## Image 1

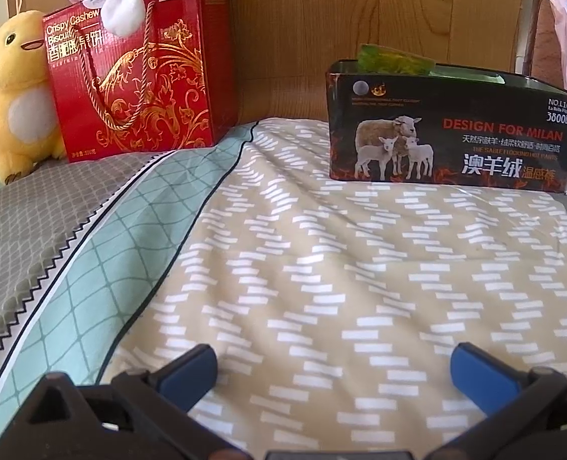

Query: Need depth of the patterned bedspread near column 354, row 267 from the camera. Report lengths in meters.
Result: 0.189
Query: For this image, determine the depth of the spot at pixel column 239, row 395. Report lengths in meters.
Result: 0.134
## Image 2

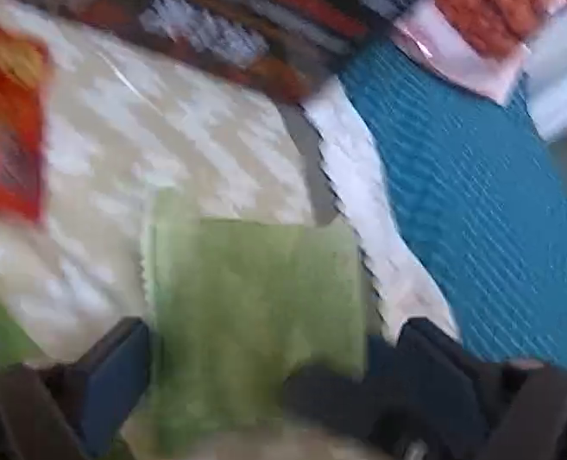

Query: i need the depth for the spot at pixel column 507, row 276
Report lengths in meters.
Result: 0.347
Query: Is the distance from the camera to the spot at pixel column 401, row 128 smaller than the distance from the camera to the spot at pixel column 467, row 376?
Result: No
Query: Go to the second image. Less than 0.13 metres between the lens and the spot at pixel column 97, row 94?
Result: No
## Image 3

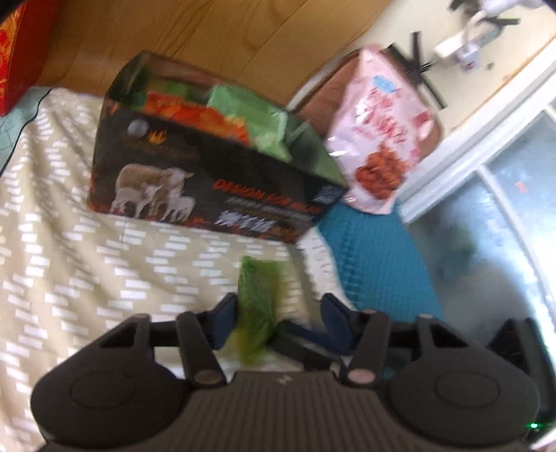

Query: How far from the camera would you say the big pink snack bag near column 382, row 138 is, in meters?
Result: 0.325
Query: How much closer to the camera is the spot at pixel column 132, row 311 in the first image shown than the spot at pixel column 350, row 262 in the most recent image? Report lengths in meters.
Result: 0.120
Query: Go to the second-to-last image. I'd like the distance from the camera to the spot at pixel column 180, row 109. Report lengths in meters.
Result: 0.221
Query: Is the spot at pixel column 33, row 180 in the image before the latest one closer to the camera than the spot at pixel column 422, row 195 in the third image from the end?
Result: Yes
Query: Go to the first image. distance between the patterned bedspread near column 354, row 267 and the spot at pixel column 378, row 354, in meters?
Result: 0.056
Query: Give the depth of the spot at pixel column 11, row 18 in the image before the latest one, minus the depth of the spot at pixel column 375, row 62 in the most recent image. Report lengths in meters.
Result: -0.099
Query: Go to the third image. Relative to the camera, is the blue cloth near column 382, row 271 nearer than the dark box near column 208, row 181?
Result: No
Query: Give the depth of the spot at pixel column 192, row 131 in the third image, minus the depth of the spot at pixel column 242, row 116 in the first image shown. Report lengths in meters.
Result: -0.337
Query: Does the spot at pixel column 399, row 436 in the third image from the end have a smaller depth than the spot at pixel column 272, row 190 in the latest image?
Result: Yes
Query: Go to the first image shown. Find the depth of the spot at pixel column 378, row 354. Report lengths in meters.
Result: 0.144
